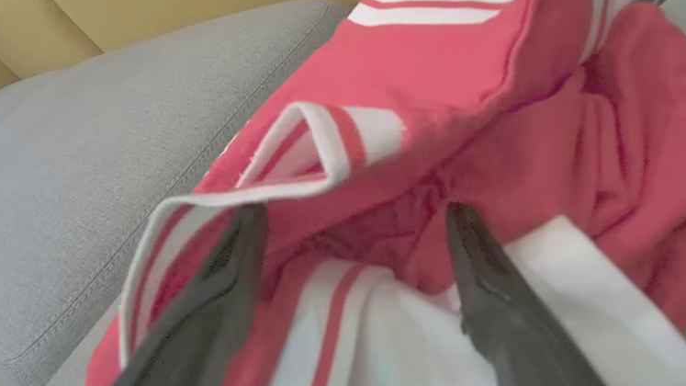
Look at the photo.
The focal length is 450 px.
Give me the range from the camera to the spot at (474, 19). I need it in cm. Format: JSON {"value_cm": 13.0}
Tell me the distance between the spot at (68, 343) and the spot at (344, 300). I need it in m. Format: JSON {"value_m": 0.363}
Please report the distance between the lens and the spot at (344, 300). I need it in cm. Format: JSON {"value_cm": 9.8}
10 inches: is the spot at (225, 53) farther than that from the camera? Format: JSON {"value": true}
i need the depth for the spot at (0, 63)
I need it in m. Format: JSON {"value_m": 2.108}
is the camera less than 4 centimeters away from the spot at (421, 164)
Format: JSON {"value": false}
